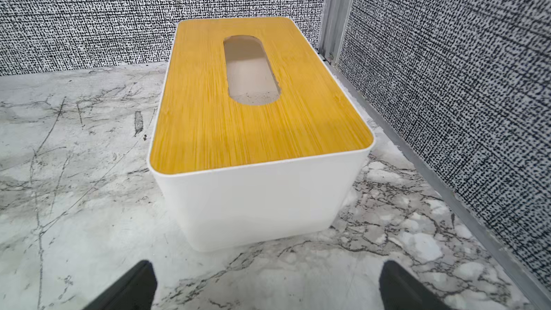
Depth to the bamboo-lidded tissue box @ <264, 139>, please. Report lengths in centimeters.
Approx. 13.7 centimeters.
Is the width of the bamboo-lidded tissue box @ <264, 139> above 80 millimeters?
Yes.
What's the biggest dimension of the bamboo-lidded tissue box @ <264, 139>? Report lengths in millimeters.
Approx. 215 millimeters.
